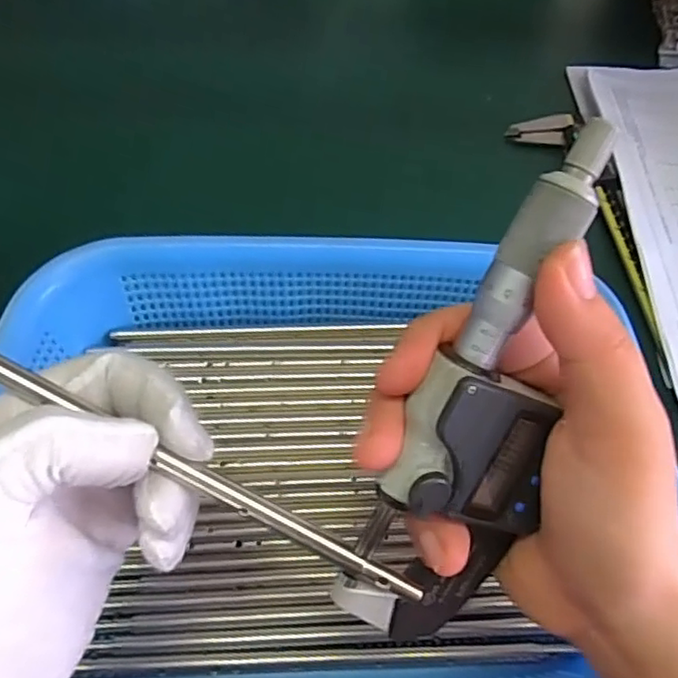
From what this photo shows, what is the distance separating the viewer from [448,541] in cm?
18.3

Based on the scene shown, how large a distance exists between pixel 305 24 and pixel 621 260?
1.530ft

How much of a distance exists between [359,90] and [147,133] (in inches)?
10.05

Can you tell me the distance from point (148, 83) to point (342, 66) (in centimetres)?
22.3

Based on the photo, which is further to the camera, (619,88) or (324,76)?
(324,76)

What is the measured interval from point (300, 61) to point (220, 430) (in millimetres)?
531

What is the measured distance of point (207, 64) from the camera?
2.199 ft

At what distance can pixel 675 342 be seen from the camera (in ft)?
1.194

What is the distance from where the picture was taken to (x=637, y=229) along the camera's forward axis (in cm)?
40.1

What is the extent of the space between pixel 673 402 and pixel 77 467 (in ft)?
1.024

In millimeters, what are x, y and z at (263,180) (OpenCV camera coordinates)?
(-92, -194, 774)

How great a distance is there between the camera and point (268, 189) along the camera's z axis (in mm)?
782

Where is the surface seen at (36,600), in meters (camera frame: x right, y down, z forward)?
(-0.081, 0.070, 0.178)

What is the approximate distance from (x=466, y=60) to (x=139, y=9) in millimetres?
370

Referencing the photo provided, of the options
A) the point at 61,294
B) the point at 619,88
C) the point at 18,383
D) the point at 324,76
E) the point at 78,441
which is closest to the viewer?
the point at 78,441

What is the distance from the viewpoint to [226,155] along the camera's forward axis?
735 mm

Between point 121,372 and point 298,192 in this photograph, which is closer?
point 121,372

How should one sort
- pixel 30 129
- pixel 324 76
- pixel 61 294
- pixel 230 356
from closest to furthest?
pixel 61 294 < pixel 230 356 < pixel 30 129 < pixel 324 76

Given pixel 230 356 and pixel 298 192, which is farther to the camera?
pixel 298 192

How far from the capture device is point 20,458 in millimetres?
165

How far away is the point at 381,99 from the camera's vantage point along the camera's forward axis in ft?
2.514

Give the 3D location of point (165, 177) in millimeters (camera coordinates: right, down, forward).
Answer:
(-190, -178, 703)

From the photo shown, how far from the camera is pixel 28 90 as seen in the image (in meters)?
0.557
